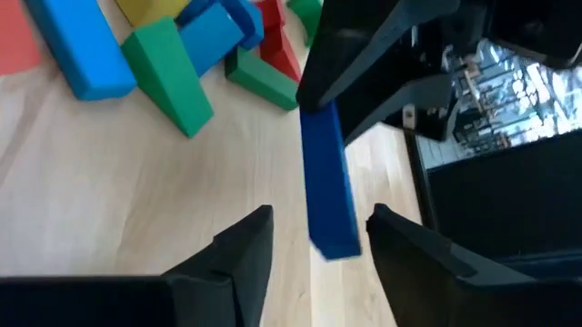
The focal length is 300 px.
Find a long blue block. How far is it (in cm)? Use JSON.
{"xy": [69, 19], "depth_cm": 13.2}
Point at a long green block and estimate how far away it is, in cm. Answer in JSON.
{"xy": [152, 48], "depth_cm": 15.3}
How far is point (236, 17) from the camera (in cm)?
22.4
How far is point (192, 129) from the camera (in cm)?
18.1
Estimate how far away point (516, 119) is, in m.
3.665
